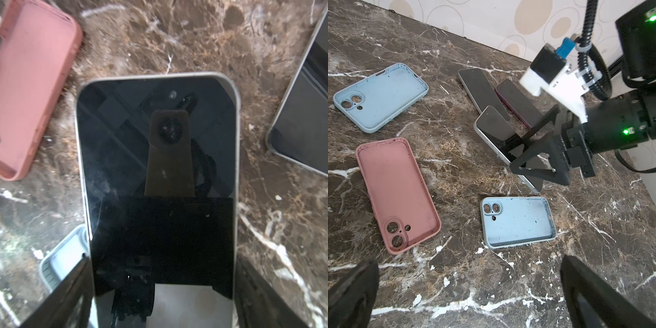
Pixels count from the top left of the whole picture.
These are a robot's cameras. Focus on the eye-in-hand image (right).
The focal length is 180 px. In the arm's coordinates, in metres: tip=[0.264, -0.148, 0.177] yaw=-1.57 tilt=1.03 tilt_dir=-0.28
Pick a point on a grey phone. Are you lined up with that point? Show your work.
Grey phone: at (479, 85)
Going straight down, the gripper lands at: (411, 273)
Error right in the picture ≈ 0.101 m
Error up in the picture ≈ 0.350 m
Picture right, in the arm's axes = (cos(yaw), sin(yaw)) = (cos(-1.57), sin(-1.57)) = (0.001, -1.000)
Picture up, in the arm's axes = (-sin(yaw), cos(yaw)) = (1.000, 0.001)
Move = error right × picture right + error up × picture up = 0.101 × (0.001, -1.000) + 0.350 × (1.000, 0.001) = (0.350, -0.101) m
New position = tip + move = (0.264, -0.148) + (0.350, -0.101) = (0.614, -0.249) m
Distance to move = √(0.350² + (-0.101)²) = 0.364 m
Lined up (within 0.02 m)? 0.364 ≥ 0.02, so no
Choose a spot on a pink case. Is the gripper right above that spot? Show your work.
Pink case: at (397, 193)
Going straight down, the gripper lands at: (411, 273)
Error right in the picture ≈ -0.032 m
Error up in the picture ≈ 0.093 m
Picture right, in the arm's axes = (cos(yaw), sin(yaw)) = (cos(-1.57), sin(-1.57)) = (0.001, -1.000)
Picture up, in the arm's axes = (-sin(yaw), cos(yaw)) = (1.000, 0.001)
Move = error right × picture right + error up × picture up = -0.032 × (0.001, -1.000) + 0.093 × (1.000, 0.001) = (0.093, 0.032) m
New position = tip + move = (0.264, -0.148) + (0.093, 0.032) = (0.357, -0.116) m
Distance to move = √(0.093² + 0.032²) = 0.098 m
Lined up (within 0.02 m)? 0.098 ≥ 0.02, so no
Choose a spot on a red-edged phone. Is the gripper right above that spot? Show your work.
Red-edged phone: at (516, 99)
Going straight down, the gripper lands at: (411, 273)
Error right in the picture ≈ 0.205 m
Error up in the picture ≈ 0.355 m
Picture right, in the arm's axes = (cos(yaw), sin(yaw)) = (cos(-1.57), sin(-1.57)) = (0.001, -1.000)
Picture up, in the arm's axes = (-sin(yaw), cos(yaw)) = (1.000, 0.001)
Move = error right × picture right + error up × picture up = 0.205 × (0.001, -1.000) + 0.355 × (1.000, 0.001) = (0.355, -0.205) m
New position = tip + move = (0.264, -0.148) + (0.355, -0.205) = (0.619, -0.353) m
Distance to move = √(0.355² + (-0.205)²) = 0.410 m
Lined up (within 0.02 m)? 0.410 ≥ 0.02, so no
